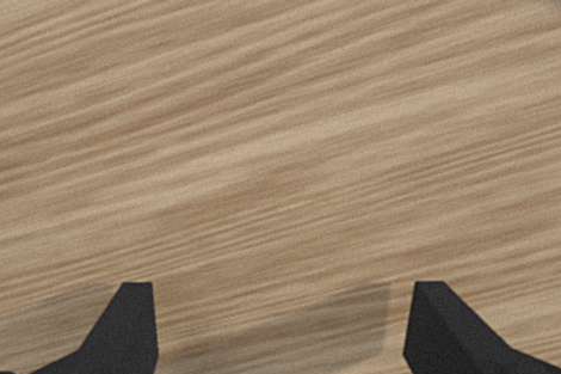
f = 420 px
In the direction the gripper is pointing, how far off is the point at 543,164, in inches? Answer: 0.3 in more.
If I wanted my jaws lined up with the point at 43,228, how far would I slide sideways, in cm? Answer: My estimate is 6.0 cm left.
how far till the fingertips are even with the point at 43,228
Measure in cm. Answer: 1.0 cm more.
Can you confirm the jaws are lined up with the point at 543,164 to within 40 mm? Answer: no
